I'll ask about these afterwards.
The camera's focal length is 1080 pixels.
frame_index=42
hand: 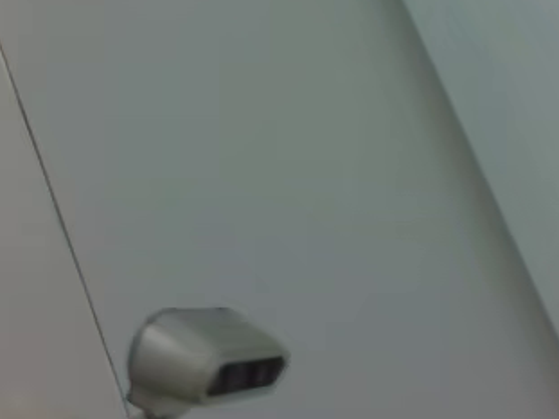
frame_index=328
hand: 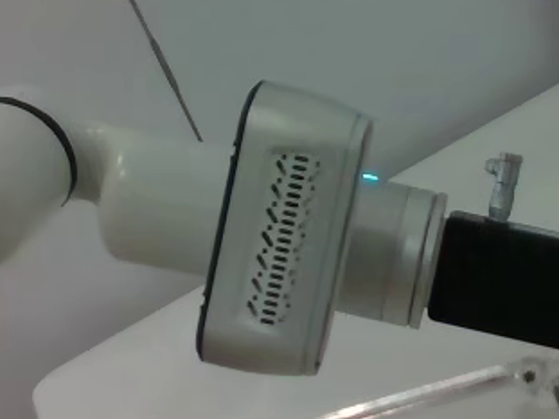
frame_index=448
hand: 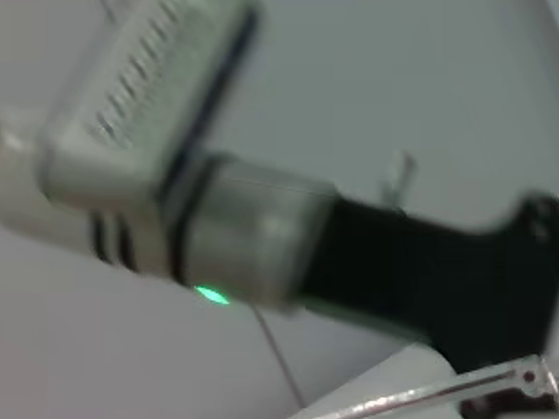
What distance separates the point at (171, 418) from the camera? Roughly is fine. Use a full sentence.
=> In this image, the depth of the point at (171, 418) is roughly 0.98 m.
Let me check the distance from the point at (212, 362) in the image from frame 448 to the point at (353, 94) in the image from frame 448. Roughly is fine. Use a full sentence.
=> The point at (212, 362) in the image from frame 448 and the point at (353, 94) in the image from frame 448 are 0.28 m apart.
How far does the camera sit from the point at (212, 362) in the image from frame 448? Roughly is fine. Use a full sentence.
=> Along the camera's viewing axis, the point at (212, 362) in the image from frame 448 is 0.99 m out.
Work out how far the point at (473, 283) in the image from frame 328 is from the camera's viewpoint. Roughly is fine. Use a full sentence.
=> In camera coordinates, the point at (473, 283) in the image from frame 328 has a depth of 0.48 m.
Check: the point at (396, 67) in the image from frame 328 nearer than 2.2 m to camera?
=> yes
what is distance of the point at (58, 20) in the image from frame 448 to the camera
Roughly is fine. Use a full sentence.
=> From where the picture was taken, the point at (58, 20) in the image from frame 448 is about 0.95 m away.
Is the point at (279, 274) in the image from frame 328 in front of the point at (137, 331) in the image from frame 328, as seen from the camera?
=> yes
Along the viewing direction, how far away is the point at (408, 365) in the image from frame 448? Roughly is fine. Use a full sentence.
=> Relative to the camera, the point at (408, 365) in the image from frame 448 sits at a depth of 0.92 m.
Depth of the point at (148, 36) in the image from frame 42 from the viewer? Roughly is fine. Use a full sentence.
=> Measured from the camera, the point at (148, 36) in the image from frame 42 is 1.00 m away.
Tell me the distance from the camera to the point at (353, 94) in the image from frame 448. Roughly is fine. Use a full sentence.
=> The photo places the point at (353, 94) in the image from frame 448 at a depth of 1.02 m.
